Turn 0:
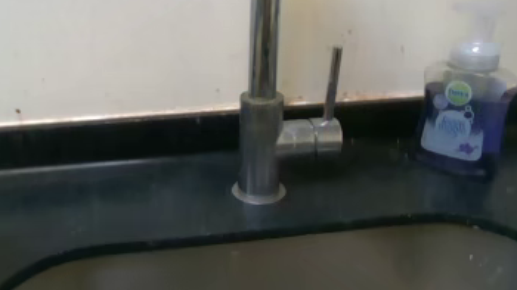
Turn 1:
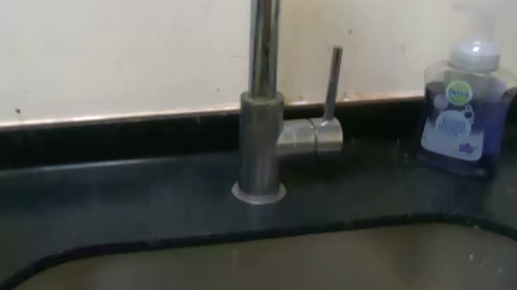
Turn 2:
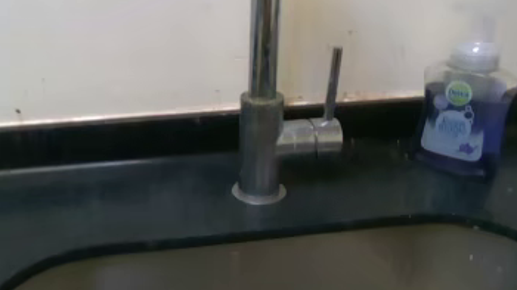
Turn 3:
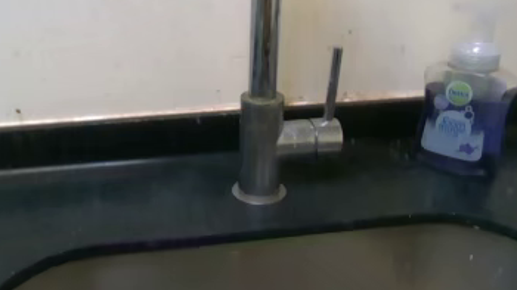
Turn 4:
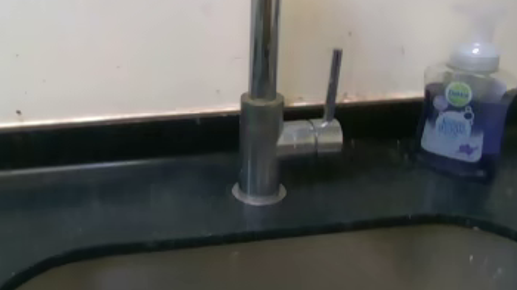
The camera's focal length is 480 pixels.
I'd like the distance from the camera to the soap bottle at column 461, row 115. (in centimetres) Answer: Approx. 40.7 cm
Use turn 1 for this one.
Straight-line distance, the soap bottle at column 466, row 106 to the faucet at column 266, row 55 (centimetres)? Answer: Approx. 16.9 cm
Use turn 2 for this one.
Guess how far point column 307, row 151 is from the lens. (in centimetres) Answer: Approx. 38.7 cm
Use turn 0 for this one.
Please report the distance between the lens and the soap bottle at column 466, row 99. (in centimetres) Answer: Approx. 40.1 cm
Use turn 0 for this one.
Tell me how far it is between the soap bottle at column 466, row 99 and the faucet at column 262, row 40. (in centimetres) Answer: Approx. 17.3 cm
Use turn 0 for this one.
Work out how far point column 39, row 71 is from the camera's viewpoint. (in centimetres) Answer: Approx. 42.7 cm
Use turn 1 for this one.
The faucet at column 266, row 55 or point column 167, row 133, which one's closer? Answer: The faucet at column 266, row 55
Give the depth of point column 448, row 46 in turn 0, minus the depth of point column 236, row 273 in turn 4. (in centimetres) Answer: 17.5 cm
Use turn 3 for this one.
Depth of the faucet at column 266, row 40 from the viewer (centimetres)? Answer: Approx. 34.5 cm
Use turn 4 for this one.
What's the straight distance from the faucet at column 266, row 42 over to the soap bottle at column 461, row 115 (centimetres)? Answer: Approx. 17.5 cm
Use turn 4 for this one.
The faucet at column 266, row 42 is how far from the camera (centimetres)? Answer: Approx. 34.5 cm
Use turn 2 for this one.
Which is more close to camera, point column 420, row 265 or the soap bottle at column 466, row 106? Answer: Point column 420, row 265
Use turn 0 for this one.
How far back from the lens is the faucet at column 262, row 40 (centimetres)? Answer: Approx. 34.5 cm
